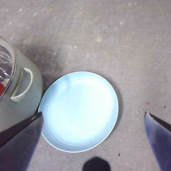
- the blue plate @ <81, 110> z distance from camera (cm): 41
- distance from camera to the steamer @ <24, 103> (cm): 36
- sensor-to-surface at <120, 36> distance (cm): 47
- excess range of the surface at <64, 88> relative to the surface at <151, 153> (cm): 11
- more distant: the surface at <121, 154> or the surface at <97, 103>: surface at <97, 103>
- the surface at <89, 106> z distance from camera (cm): 40
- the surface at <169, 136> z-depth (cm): 9
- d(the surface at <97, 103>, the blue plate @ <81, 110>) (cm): 5
